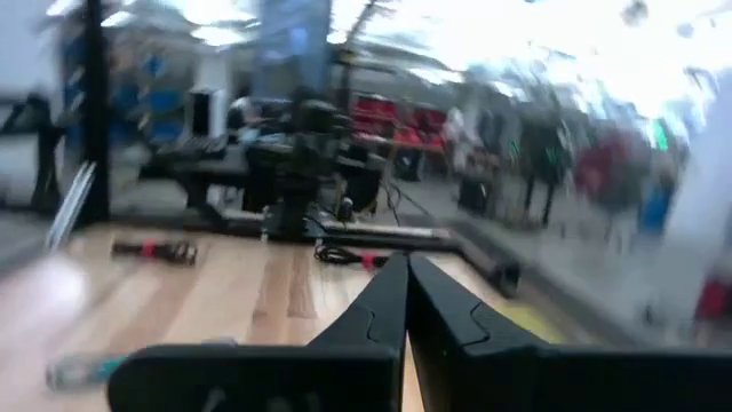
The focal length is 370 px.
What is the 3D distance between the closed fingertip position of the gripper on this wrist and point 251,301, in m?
0.452

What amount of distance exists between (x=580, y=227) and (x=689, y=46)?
6.475 feet

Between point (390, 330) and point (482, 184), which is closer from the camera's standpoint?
point (390, 330)

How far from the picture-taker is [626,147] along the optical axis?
3.858 metres

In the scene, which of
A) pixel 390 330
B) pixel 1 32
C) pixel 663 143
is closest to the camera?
pixel 390 330

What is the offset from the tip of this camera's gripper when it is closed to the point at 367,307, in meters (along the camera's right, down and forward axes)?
(-0.011, 0.001, -0.036)

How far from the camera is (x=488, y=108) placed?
431.6 cm

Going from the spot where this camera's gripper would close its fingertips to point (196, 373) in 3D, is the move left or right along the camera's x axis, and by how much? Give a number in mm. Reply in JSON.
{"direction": "left", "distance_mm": 27}

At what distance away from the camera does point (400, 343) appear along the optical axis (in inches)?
2.39

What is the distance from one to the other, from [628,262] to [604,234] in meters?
0.430

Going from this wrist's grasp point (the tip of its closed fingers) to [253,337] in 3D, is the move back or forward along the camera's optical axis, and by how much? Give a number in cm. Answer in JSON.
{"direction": "forward", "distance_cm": 32.4}

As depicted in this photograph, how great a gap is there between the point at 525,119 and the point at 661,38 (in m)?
1.411

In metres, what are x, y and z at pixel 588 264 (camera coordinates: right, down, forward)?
(2.041, 0.527, 3.506)

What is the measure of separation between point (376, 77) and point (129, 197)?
377.7 centimetres

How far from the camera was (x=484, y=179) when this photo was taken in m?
4.516

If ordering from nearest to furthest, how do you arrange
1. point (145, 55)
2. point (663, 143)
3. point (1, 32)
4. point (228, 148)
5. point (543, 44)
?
1. point (228, 148)
2. point (1, 32)
3. point (145, 55)
4. point (663, 143)
5. point (543, 44)

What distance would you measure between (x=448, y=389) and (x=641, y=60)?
188.97 inches

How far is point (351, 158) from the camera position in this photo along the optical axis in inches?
24.63

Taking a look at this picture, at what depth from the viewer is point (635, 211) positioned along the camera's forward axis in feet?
12.487

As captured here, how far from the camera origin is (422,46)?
163.52 inches

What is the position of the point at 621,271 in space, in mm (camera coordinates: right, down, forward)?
(2321, 583, 3450)

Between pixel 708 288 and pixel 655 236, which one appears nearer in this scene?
pixel 708 288

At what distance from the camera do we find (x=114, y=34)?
0.626 meters

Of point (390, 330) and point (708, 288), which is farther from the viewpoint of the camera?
point (708, 288)

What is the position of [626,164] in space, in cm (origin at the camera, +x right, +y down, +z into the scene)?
(264.4, -46.5, 386.0)

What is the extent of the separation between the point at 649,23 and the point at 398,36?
2486 mm

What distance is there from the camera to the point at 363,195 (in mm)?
686
